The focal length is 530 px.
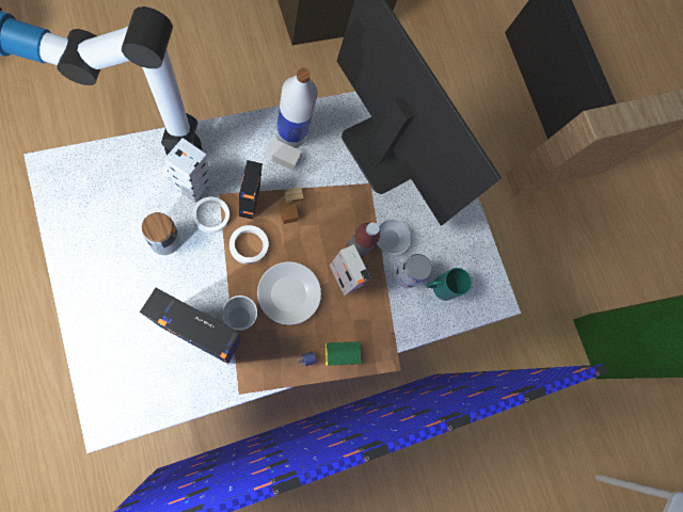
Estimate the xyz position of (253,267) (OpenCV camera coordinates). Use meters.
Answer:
(-0.234, 0.030, 1.410)

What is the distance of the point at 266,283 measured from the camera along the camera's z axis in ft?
4.565

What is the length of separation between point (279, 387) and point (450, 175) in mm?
681

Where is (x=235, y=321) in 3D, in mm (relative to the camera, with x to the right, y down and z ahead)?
(-273, 169, 1364)

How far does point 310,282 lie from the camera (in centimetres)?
141.5

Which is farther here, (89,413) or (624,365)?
(624,365)

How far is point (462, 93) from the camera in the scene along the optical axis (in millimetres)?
2716

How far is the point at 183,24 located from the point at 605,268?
2368 mm

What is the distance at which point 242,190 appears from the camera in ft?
4.181

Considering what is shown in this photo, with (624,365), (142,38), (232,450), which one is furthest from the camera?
(624,365)

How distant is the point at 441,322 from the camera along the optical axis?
4.826 ft

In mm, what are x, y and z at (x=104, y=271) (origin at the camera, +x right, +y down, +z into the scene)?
(-599, 39, 1340)

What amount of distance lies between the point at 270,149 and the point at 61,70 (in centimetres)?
54.4

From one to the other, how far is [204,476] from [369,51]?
121.7 centimetres

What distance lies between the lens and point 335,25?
2.543 metres

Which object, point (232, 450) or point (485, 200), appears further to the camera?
point (485, 200)

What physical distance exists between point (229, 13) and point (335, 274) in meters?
1.765

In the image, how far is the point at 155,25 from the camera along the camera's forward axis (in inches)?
37.93

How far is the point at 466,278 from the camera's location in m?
1.434

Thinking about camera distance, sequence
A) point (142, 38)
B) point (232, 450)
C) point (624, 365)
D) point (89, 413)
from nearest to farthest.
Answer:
point (142, 38), point (89, 413), point (232, 450), point (624, 365)

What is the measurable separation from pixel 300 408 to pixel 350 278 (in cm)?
108.4

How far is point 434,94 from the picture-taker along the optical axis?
1.177 metres

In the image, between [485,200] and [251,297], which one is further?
[485,200]
